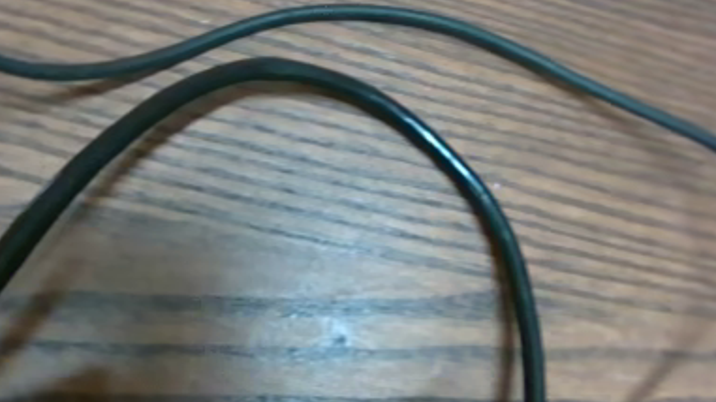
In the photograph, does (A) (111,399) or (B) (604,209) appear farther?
(B) (604,209)

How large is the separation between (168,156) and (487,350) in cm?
8.6

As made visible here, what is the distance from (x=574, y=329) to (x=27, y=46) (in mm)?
144

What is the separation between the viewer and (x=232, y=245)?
0.14 meters

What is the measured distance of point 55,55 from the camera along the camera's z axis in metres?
0.13

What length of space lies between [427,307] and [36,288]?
86 mm

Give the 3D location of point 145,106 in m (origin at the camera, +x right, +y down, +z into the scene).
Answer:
(-0.047, -0.021, 0.134)

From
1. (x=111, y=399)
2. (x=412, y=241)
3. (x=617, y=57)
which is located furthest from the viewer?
(x=617, y=57)

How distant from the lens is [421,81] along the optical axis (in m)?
0.16

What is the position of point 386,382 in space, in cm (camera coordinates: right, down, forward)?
(0.6, 4.1, 13.7)

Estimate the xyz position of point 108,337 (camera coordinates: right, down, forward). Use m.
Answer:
(-0.053, 0.029, 0.123)

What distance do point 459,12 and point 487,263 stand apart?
0.07 metres

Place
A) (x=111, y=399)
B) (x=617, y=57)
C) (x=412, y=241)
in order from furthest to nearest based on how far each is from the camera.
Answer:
(x=617, y=57) > (x=412, y=241) > (x=111, y=399)

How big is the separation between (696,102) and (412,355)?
0.11 meters

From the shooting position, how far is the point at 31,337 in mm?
119

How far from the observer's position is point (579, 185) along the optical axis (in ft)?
0.53

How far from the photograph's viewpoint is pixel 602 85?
0.550 feet

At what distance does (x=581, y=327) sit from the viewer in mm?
152

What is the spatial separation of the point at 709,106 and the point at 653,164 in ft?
0.09

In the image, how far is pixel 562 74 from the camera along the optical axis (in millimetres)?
165

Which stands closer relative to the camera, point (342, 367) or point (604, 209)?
point (342, 367)

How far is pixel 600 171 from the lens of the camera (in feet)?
0.54

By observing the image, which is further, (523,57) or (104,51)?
(523,57)
